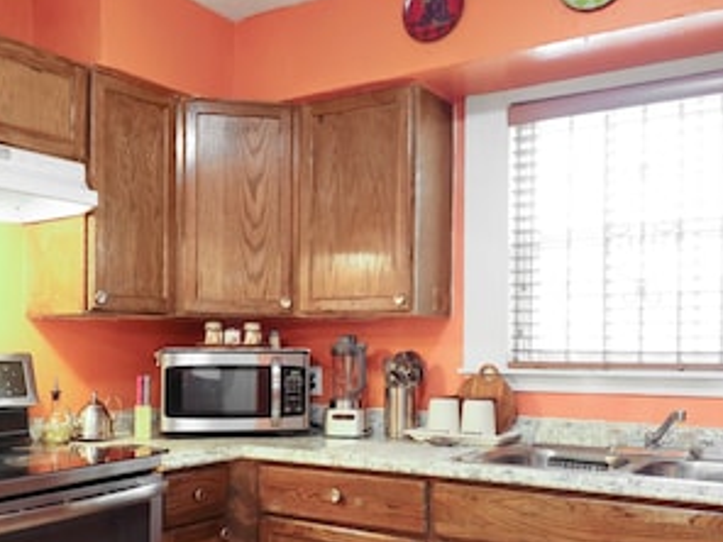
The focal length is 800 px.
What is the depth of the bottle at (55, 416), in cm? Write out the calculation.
Edge pixels: (59, 384), (48, 443)
Physical size ~ 19.4 cm
Size in the image = sqrt((59 - 48)**2 + (443 - 384)**2) = 60 px
Depth = focal length * physical size / size in the image = 800 * 19.4 / 60 = 258.7 cm
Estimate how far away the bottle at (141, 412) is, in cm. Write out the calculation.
Edge pixels: (143, 374), (143, 443)
Physical size ~ 25.0 cm
Size in the image = 443 - 374 = 69 px
Depth = focal length * physical size / size in the image = 800 * 25.0 / 69 = 289.9 cm
